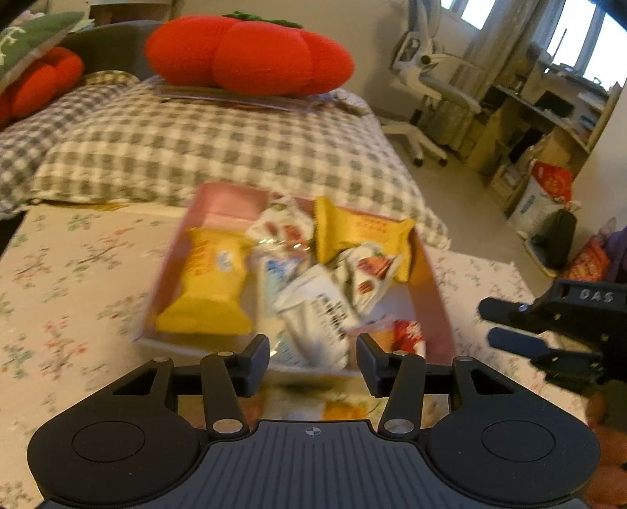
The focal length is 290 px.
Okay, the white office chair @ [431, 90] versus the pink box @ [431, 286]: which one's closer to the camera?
pink box

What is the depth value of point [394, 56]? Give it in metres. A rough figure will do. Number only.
1.24

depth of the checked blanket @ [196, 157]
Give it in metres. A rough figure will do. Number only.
0.29

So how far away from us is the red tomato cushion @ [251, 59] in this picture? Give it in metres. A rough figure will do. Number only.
0.30

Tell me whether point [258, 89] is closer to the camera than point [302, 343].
Nope

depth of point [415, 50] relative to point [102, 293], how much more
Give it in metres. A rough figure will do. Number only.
0.90

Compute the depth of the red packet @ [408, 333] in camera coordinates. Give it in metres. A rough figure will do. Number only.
0.23

